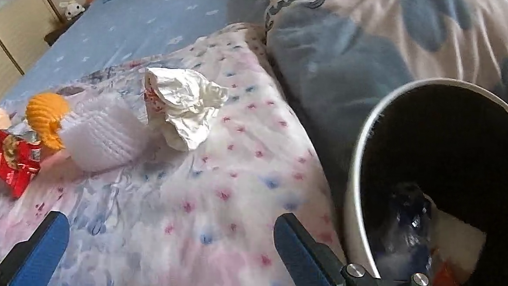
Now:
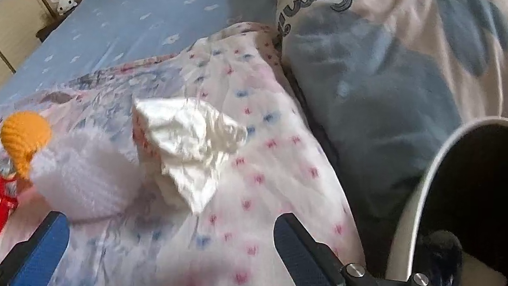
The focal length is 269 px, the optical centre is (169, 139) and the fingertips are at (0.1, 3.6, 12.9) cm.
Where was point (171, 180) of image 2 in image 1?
[172, 126]
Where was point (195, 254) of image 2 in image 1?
[190, 182]
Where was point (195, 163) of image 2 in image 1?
[191, 116]
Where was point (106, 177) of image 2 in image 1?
[122, 129]
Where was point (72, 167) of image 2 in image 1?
[97, 120]
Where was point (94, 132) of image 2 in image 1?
[114, 96]
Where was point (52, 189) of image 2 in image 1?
[78, 140]
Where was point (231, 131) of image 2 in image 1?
[217, 91]
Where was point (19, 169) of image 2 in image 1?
[44, 138]
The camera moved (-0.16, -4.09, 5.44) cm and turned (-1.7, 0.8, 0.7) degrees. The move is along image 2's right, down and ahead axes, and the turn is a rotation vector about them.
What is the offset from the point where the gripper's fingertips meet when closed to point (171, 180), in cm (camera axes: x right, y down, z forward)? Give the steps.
Same point in image 1: (172, 126)
Lens distortion: small
With the camera's turn undone = (172, 126) rotated by (1.7, -0.8, -0.7) degrees = (168, 118)
Disparity in y = 118 - 180 = -62 px
Pixels from centre = 118 - 139 = -21 px
Depth = (focal length * move down - pixels from centre * move ahead) / disparity = (269 * (-4.09) - (-21) * 5.44) / (-62) = (-1100.21 - (-114.24)) / (-62) = -985.97 / (-62) = 15.9 cm
Right of the camera = (x - centre x) * depth / focal length = (171 - 169) * 15.9 / 269 = 0.1 cm
Down from the camera = (y - centre y) * depth / focal length = (180 - 139) * 15.9 / 269 = 2.4 cm
From the fingertips = (right, down, depth) - fingertips = (0.1, 2.4, 15.9) - (0.1, 3.6, 12.9) = (0.0, -1.2, 3.0) cm
Is that point where the fingertips would close? no
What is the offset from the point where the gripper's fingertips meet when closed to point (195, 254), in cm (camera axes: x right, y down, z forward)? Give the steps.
Same point in image 1: (190, 182)
Lens distortion: too large to triangulate
Estimated depth ~ 14.9 cm
Right of the camera ~ 1.5 cm
Down from the camera ~ 6.8 cm
From the fingertips = (right, down, depth) - fingertips = (1.5, 6.8, 14.9) - (0.1, 3.6, 12.9) = (1.4, 3.2, 2.0) cm
Is that point where the fingertips would close? no
